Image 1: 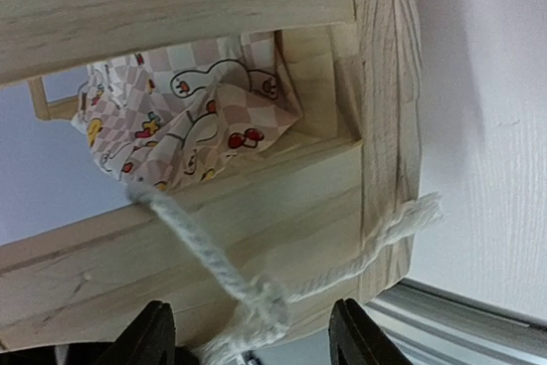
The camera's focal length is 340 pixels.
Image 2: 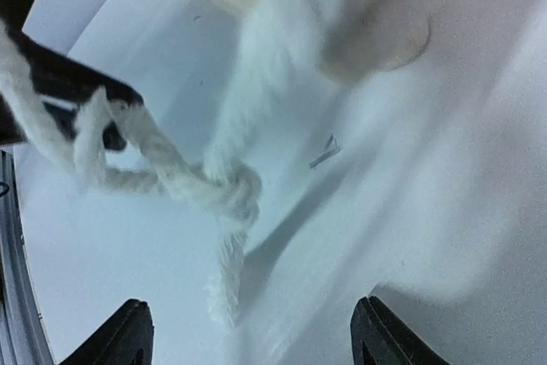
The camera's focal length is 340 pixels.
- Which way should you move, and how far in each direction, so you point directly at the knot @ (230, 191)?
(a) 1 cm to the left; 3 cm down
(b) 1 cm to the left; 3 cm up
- (b)
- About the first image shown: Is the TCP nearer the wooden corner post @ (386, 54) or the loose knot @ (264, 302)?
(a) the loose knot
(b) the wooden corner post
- (a)
